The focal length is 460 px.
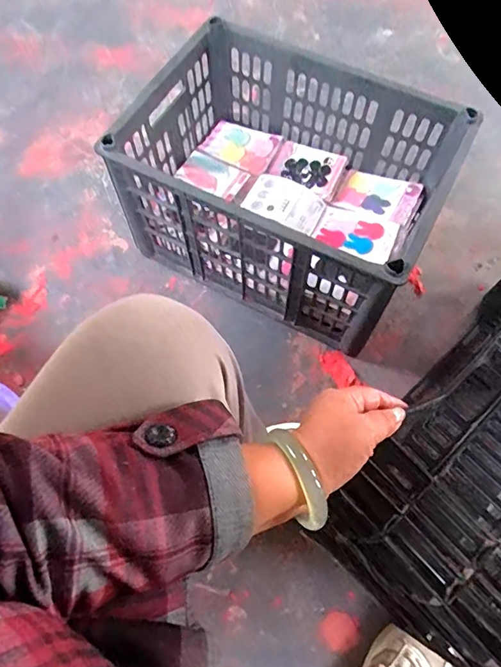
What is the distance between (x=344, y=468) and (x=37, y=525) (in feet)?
0.64

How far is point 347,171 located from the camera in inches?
33.80

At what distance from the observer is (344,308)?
0.72 metres

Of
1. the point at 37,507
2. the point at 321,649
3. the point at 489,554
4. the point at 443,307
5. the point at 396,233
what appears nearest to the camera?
the point at 37,507

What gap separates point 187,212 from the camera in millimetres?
694

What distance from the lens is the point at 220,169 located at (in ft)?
2.81

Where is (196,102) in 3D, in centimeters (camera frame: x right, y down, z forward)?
(-9.5, -40.6, 80.0)

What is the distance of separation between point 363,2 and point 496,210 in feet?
2.38

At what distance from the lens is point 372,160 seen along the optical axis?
827 millimetres

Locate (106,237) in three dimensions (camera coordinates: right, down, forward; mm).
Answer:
(-289, -194, 918)

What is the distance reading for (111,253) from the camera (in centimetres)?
91.4

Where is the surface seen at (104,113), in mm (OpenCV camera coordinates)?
(-331, -500, 1036)

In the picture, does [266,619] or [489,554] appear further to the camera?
[266,619]

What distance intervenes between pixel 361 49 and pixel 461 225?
0.54 meters

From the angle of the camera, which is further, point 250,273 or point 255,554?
point 250,273

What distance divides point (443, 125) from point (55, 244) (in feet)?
2.38

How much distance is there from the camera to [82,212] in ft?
3.09

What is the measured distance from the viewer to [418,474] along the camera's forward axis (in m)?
0.36

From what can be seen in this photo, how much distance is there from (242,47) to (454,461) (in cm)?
72.2

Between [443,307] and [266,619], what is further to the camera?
[443,307]

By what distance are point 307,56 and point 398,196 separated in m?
0.28

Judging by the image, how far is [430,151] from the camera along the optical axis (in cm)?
75.4

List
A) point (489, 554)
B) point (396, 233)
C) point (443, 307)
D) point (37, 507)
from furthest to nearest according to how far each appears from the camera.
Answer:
point (443, 307) > point (396, 233) > point (489, 554) > point (37, 507)
